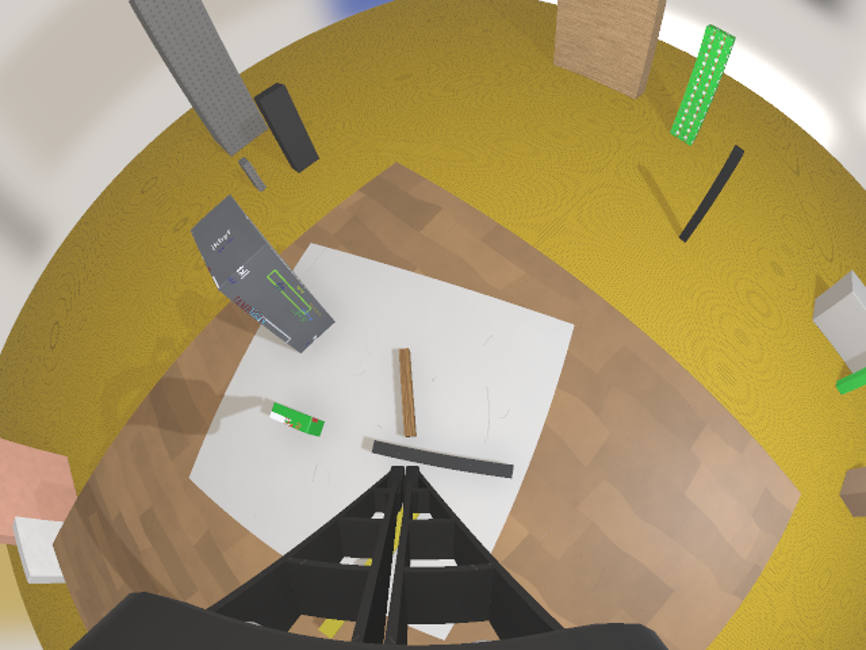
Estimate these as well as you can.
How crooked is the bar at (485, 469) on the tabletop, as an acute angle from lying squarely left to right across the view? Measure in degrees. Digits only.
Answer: 11
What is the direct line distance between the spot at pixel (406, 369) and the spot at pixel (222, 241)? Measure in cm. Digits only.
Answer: 23.0
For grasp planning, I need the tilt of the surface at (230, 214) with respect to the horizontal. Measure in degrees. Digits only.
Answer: 0
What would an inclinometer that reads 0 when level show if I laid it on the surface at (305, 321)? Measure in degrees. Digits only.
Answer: 90
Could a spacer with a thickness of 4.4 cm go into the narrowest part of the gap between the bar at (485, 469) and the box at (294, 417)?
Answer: Yes.
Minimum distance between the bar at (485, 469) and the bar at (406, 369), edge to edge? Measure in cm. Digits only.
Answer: 1.0
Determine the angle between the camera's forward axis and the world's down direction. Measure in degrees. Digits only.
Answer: 25
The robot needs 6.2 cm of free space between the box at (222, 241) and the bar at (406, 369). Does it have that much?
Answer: Yes.
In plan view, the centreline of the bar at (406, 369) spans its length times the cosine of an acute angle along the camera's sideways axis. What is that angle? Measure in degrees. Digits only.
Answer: 85
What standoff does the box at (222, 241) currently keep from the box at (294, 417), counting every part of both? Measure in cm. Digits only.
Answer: 6.8
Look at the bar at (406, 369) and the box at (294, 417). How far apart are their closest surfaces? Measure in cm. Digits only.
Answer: 9.3
